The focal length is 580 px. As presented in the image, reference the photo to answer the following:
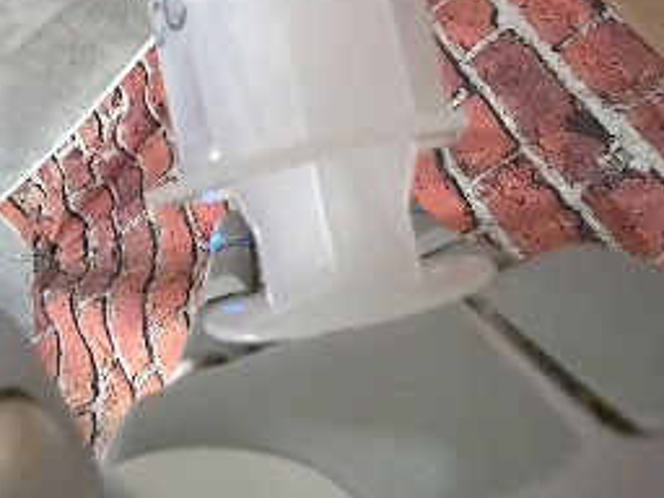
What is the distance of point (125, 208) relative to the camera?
0.924m

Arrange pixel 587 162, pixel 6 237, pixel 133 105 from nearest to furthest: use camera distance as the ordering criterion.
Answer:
pixel 587 162, pixel 133 105, pixel 6 237

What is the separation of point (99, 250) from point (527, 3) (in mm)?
693

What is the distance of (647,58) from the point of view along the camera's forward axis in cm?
64.4

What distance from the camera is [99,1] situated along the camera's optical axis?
847 mm

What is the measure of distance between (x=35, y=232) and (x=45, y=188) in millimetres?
82

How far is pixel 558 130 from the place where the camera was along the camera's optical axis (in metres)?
0.658

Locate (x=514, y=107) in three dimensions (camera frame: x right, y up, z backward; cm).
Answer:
(19.0, 14.6, -68.8)

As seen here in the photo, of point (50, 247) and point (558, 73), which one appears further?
point (50, 247)

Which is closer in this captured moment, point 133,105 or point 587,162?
point 587,162

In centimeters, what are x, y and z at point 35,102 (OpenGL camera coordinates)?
(-54.1, 24.6, -94.9)

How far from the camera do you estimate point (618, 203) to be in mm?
604

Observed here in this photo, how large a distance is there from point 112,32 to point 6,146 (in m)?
0.325

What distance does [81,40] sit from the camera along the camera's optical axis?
0.888 meters

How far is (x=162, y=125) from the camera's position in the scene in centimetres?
90.6

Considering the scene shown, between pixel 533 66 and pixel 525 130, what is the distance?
0.070 m

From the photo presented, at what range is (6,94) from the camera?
0.917m
